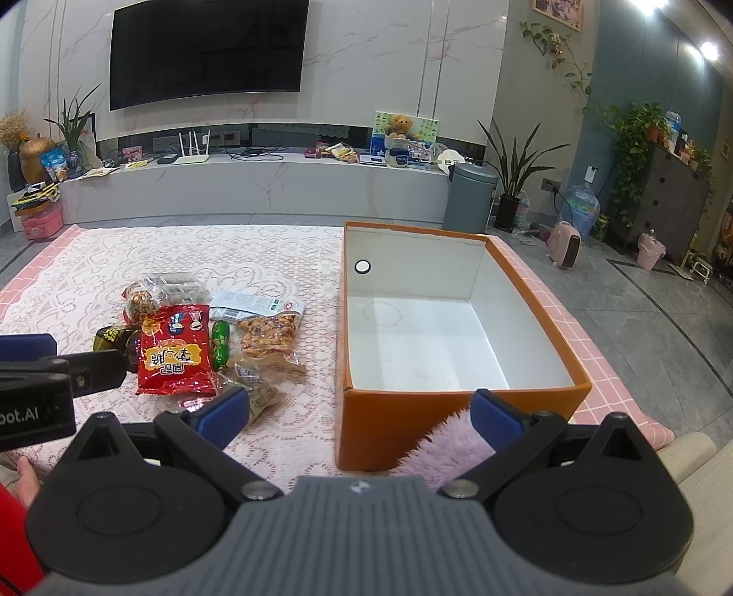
Which is closer to the camera if you compare the empty orange box at column 412, row 427 and the big red packet at column 177, row 355? Reply in plain English. Pretty sure it's the empty orange box.
Range to the fuzzy lilac cloth at column 440, row 449? Reply in plain English. 0.171 meters or so.
Where along the depth axis is pixel column 109, row 423, counting from the camera? Reply in plain English. Around 0.066 meters.
How far does pixel column 333, row 221 lie from the point of view of this shot? Reply in plain English. The camera is 1.830 meters from pixel column 333, row 221.
I want to know how far pixel column 445, row 347 is from the camera. Reply in plain English. 0.444 meters, roughly.
